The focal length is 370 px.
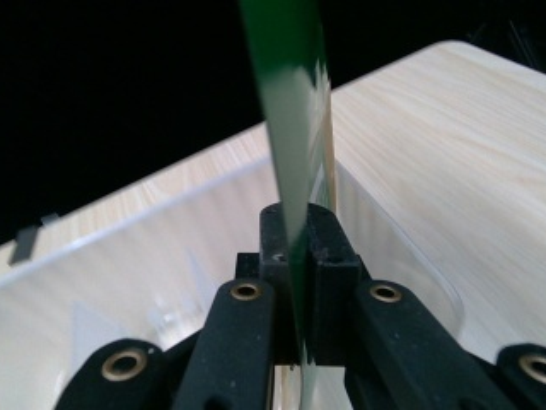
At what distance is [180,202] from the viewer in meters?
0.21

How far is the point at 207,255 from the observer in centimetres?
24.2

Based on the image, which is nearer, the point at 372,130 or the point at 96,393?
the point at 96,393

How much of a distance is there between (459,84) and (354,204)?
0.822 ft

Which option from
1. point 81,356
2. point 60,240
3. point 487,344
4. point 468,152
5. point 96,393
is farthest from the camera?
point 60,240

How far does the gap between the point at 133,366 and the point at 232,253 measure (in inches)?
7.66

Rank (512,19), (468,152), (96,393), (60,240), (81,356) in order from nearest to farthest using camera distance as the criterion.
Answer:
(96,393) → (81,356) → (468,152) → (60,240) → (512,19)

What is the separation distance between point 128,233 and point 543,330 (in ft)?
0.78

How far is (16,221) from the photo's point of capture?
2.827 ft

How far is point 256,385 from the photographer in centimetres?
4.8

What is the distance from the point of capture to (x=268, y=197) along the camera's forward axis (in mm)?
235

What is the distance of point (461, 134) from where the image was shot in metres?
0.33

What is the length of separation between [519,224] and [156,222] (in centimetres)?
23.8

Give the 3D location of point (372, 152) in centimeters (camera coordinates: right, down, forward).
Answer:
(8.9, -4.7, 33.9)

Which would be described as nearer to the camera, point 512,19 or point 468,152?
point 468,152

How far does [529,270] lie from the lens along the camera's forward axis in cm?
23.3

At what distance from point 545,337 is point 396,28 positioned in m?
0.95

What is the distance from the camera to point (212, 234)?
23.5 cm

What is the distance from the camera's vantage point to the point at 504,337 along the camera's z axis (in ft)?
0.69

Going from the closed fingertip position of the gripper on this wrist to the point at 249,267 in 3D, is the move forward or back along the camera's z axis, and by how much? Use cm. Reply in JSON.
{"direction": "back", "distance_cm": 2.2}

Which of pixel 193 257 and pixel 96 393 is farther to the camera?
pixel 193 257

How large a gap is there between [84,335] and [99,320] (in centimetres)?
1.7

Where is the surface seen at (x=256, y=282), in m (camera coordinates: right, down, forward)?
(-0.003, 0.015, 0.074)

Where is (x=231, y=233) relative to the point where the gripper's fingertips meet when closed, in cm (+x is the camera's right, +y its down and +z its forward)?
(-3.1, 1.2, 12.7)

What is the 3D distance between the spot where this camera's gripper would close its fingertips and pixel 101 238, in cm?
13.8

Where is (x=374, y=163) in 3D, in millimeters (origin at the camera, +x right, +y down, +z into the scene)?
(88, -37, 329)

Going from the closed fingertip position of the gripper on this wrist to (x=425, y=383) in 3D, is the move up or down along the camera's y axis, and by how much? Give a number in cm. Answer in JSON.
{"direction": "down", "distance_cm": 1.7}
